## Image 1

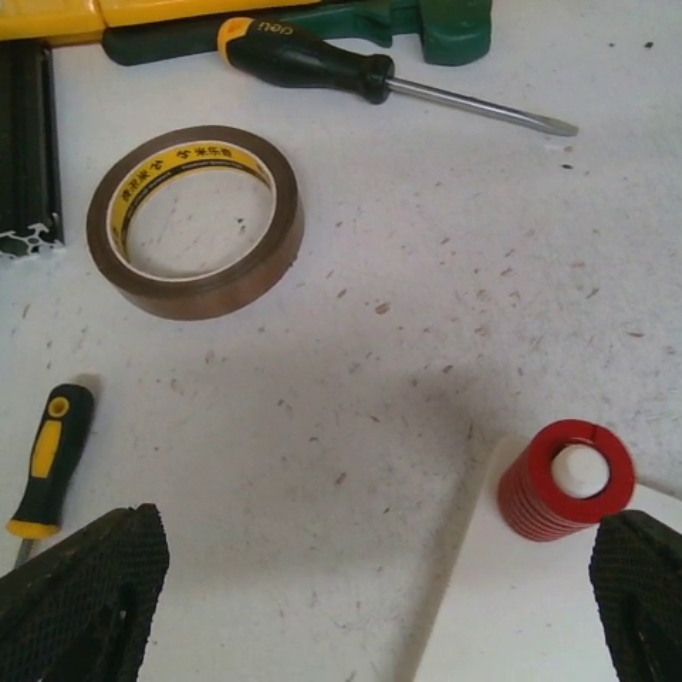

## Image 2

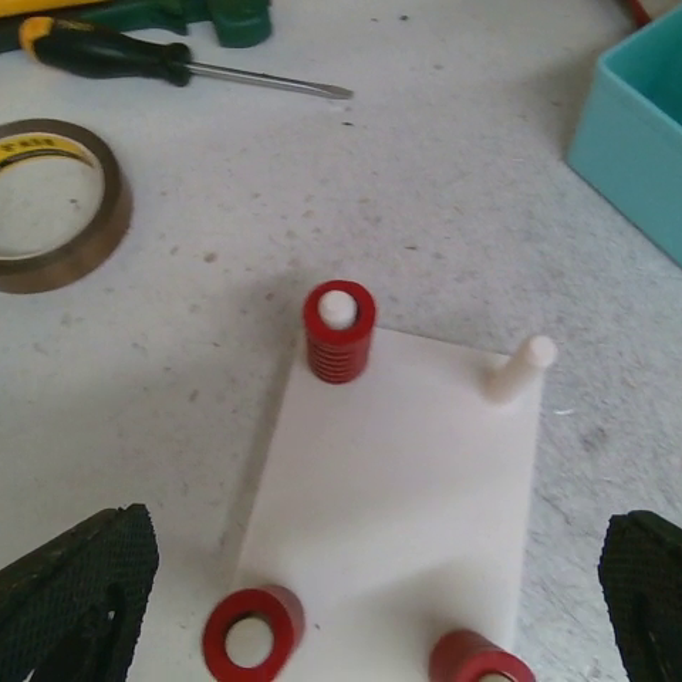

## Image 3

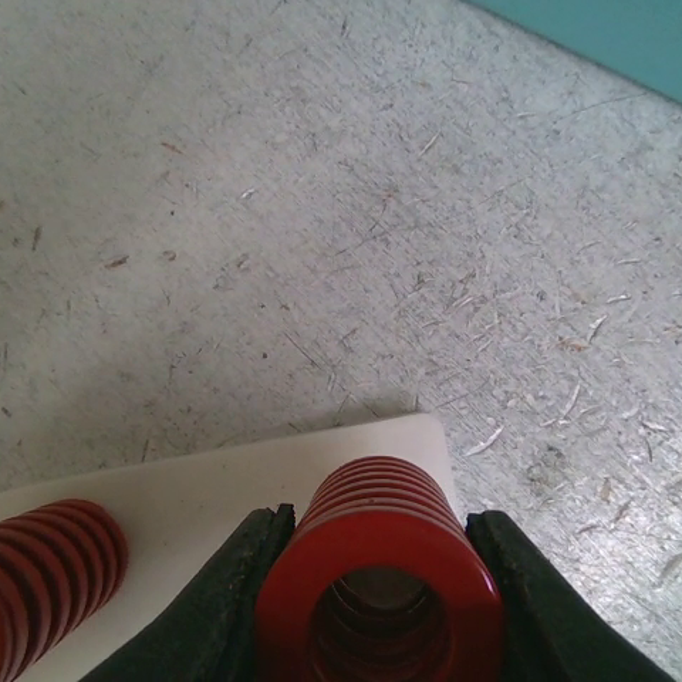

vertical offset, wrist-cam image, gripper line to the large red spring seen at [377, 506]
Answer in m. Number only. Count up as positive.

0.02

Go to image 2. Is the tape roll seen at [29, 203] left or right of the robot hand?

left

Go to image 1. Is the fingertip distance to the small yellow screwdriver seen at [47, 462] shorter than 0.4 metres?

yes

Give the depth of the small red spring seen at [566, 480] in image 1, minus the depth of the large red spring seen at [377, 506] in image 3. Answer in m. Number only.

0.07

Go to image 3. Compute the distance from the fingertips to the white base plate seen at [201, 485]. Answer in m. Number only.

0.08

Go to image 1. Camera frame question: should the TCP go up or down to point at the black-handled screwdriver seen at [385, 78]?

up

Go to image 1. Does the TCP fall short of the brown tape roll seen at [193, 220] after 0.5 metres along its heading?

no

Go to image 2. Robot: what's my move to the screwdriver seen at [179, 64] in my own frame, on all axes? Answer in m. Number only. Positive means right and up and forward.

[-0.12, 0.08, 0.30]

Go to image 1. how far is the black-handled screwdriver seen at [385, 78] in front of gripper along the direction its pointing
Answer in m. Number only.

0.25

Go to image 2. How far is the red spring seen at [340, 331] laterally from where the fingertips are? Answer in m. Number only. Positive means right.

-0.02

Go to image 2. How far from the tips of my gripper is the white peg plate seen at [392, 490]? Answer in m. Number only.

0.16

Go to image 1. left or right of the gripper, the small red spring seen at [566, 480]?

right

